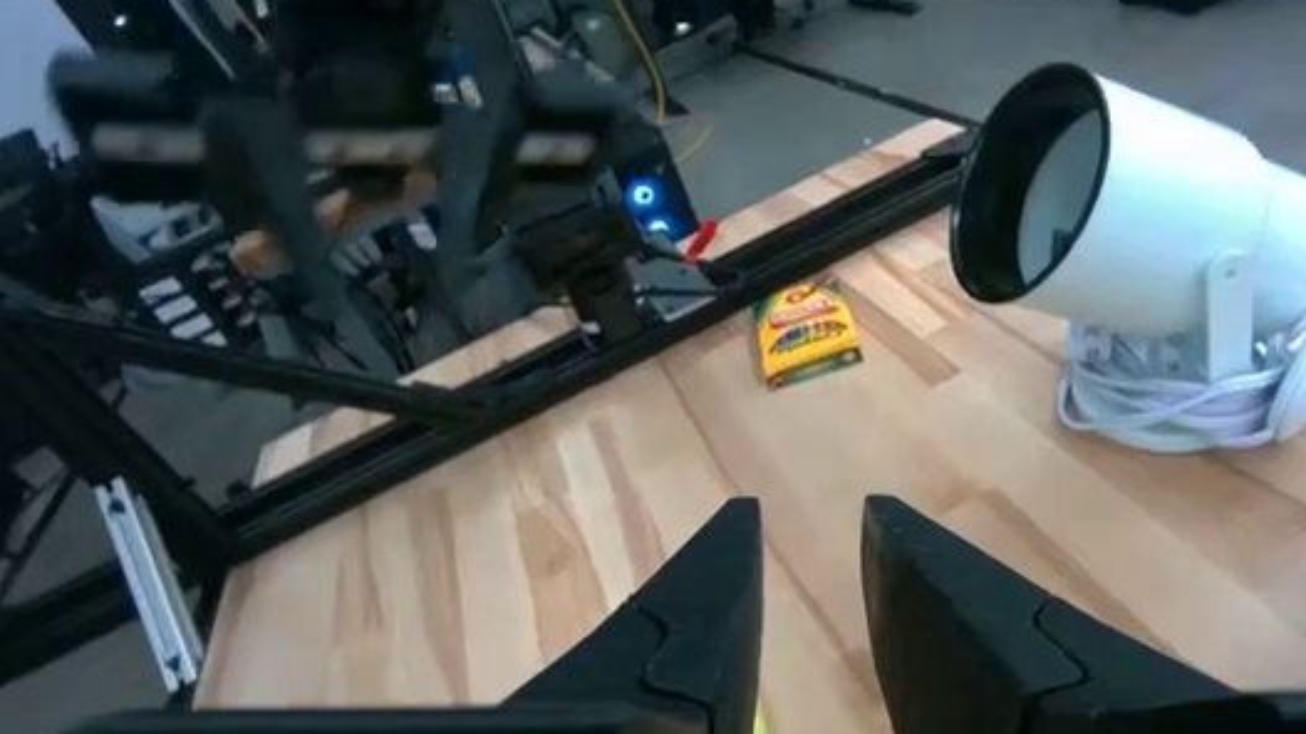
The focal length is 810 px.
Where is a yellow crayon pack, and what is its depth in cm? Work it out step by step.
Position in the image: (806, 326)
Endpoints: (759, 345), (851, 315)
Size in pixels = √((851 − 759)² + (345 − 315)²) = 97 px
Actual size ≈ 7.3 cm
Depth = focal length × actual size ÷ size in pixels = 810 × 7.3 ÷ 97 = 61.0 cm
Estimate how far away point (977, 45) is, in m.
3.651
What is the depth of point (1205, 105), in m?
2.546
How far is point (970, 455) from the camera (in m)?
0.469
